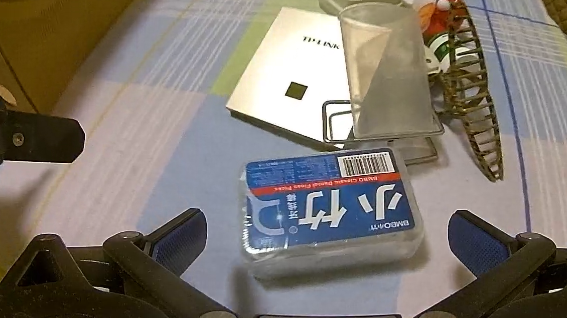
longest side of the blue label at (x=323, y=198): 0.076 meters
